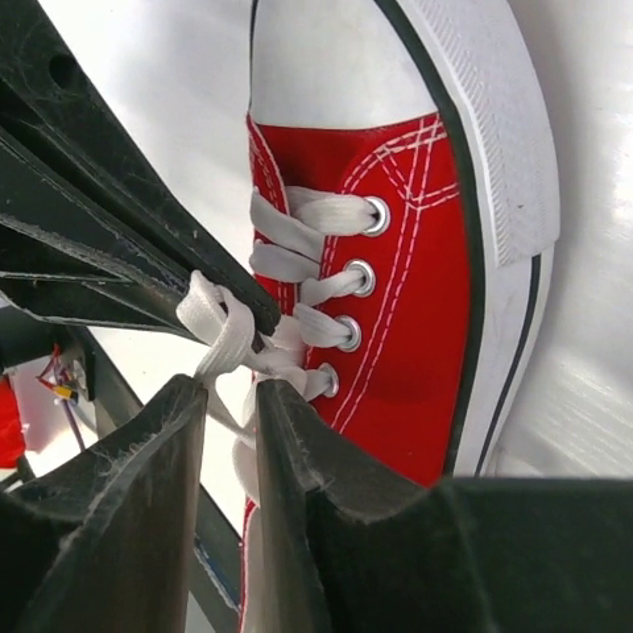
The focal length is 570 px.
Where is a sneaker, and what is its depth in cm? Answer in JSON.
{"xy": [404, 164], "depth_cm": 13.3}
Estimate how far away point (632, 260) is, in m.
0.135
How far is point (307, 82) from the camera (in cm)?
14.5
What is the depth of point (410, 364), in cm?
15.1
